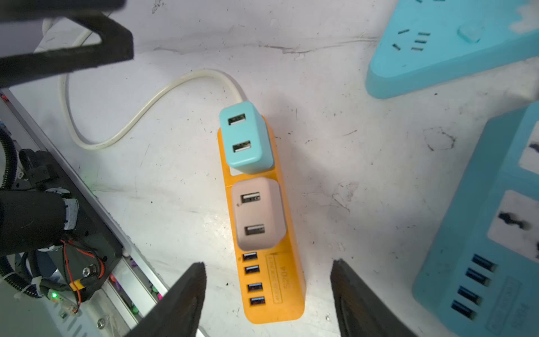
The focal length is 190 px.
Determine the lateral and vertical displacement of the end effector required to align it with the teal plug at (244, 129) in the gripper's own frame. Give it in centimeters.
Left 1.3 centimeters, then up 5.0 centimeters.
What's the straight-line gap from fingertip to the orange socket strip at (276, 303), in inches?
2.9 inches.
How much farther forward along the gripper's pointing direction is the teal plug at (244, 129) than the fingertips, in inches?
2.3 inches.
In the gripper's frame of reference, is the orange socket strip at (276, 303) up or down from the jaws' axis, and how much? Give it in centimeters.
Down 6.8 centimeters.
